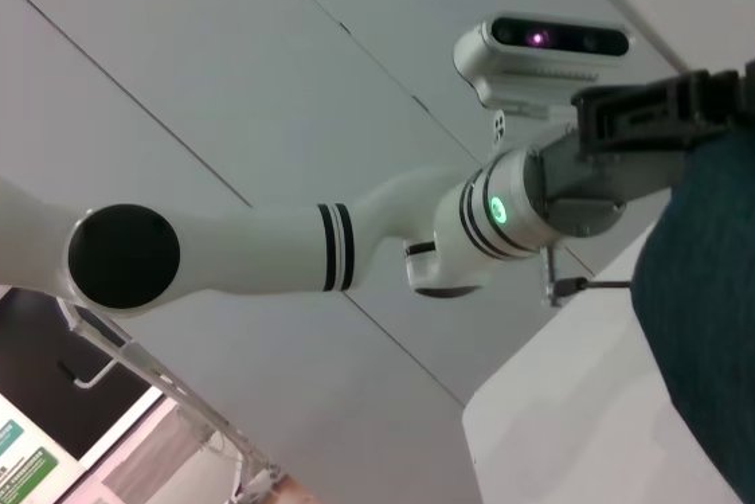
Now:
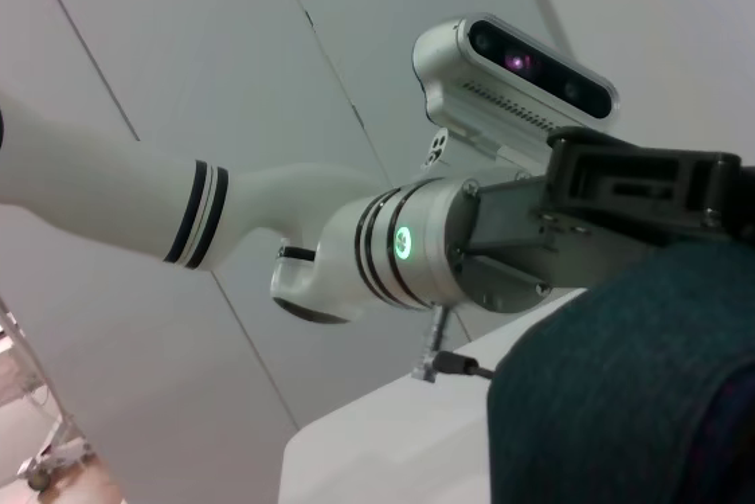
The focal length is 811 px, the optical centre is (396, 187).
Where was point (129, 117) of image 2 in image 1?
[222, 173]
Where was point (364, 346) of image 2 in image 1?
[494, 310]
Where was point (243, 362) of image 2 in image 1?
[391, 357]
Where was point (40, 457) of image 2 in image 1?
[235, 497]
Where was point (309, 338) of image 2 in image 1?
[442, 318]
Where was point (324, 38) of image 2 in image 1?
[368, 45]
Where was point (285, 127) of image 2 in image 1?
[359, 136]
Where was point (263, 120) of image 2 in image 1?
[338, 136]
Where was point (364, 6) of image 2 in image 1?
[395, 3]
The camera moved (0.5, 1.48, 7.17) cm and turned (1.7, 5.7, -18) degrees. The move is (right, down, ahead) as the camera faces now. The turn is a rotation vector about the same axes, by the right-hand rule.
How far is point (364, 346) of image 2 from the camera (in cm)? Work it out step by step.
Match in image 1: (494, 310)
Lens distortion: small
With the camera's turn undone = (494, 310) rotated by (-1.7, -5.7, 18) degrees = (368, 346)
Parallax in x = 368 - 364 = 4 px, too small to triangulate
Estimated depth ≈ 141.0 cm
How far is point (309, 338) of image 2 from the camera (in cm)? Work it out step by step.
Match in image 1: (442, 318)
Lens distortion: small
With the camera's turn undone = (442, 318) rotated by (-1.7, -5.7, 18) degrees = (316, 338)
Parallax in x = 316 - 309 = 7 px, too small to triangulate
Estimated depth ≈ 140.8 cm
